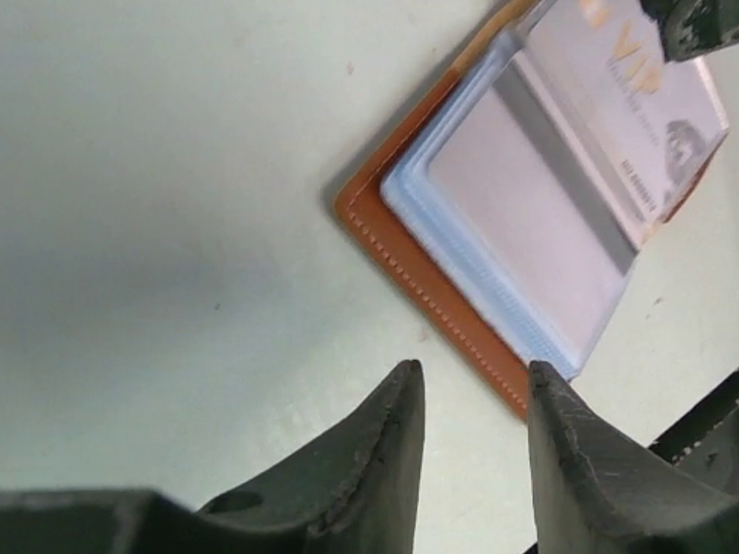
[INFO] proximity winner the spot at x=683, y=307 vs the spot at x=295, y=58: The spot at x=295, y=58.
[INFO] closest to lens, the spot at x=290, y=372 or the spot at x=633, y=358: The spot at x=290, y=372.
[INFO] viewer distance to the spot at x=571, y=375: 20.9 cm.
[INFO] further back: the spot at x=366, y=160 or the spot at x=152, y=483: The spot at x=366, y=160.
